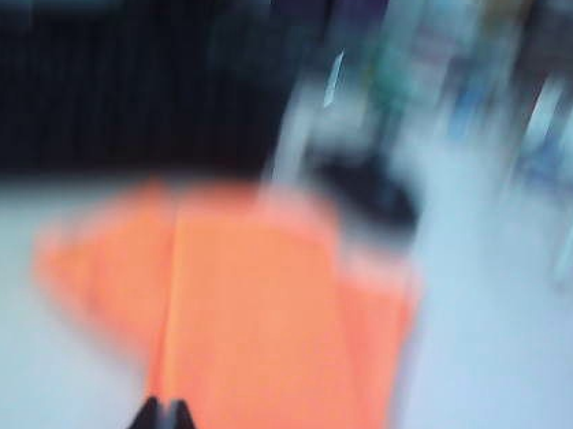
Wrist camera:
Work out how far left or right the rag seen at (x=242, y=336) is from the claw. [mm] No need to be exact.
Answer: 16 right
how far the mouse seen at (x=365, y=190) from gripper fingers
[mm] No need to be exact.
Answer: 365
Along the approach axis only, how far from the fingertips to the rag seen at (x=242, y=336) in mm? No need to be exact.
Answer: 173
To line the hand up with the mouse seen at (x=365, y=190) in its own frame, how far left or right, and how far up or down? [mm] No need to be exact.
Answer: 106 right, then 155 down
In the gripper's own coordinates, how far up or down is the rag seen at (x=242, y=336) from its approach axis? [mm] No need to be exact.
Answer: 158 down
